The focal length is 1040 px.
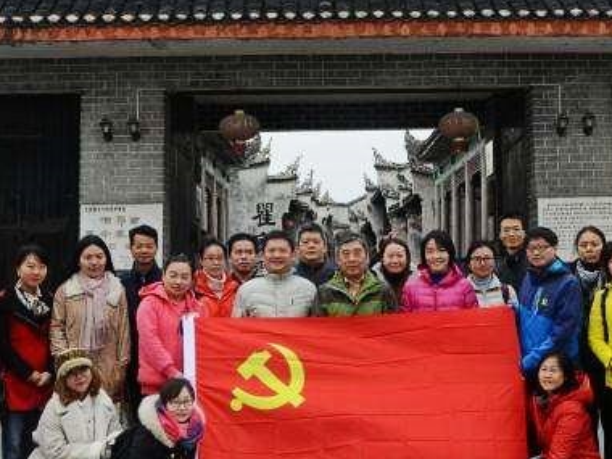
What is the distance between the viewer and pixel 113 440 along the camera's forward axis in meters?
5.47

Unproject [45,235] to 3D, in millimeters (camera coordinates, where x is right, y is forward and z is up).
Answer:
(-2794, 11472, -60)

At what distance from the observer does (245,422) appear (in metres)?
5.72

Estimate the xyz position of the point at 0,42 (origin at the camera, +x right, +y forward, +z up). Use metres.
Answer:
(-2.98, 10.29, 1.83)

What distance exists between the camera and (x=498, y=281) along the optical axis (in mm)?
6223

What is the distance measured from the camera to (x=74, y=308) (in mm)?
5855

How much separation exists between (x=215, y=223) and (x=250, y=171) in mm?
8703

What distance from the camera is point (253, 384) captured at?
579cm

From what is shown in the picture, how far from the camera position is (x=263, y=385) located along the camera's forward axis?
5794 millimetres

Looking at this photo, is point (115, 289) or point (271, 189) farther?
point (271, 189)

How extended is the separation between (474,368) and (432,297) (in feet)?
1.55

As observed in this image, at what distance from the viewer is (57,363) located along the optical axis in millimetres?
5719

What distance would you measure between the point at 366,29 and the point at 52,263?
4.22 m

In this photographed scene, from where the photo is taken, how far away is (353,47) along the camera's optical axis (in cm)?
1110

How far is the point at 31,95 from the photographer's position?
11526 mm

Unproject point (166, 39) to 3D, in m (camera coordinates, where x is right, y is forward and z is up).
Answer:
(-1.37, 10.22, 1.86)

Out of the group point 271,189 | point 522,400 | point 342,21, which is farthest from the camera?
point 271,189

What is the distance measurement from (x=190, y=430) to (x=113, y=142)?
627 cm

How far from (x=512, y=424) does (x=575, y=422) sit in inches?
13.9

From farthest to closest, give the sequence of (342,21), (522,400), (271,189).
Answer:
(271,189)
(342,21)
(522,400)

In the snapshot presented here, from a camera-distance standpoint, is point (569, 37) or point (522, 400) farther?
point (569, 37)

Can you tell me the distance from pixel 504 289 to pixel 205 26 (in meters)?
5.12
